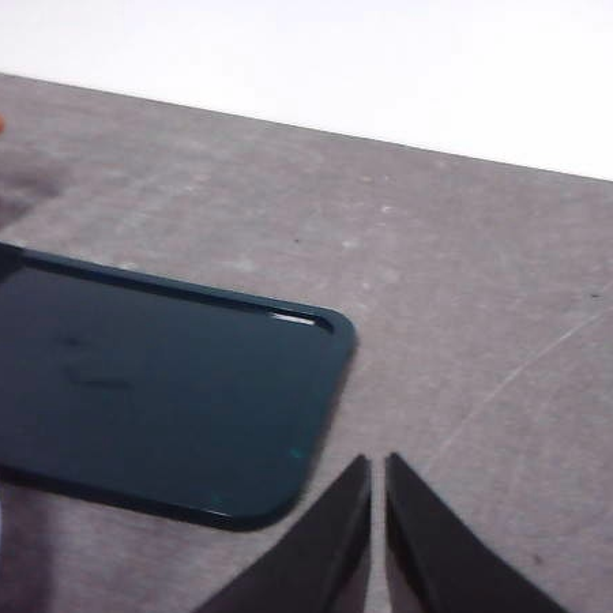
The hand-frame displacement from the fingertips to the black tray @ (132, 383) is 12 cm left, 6 cm down and 17 cm forward.
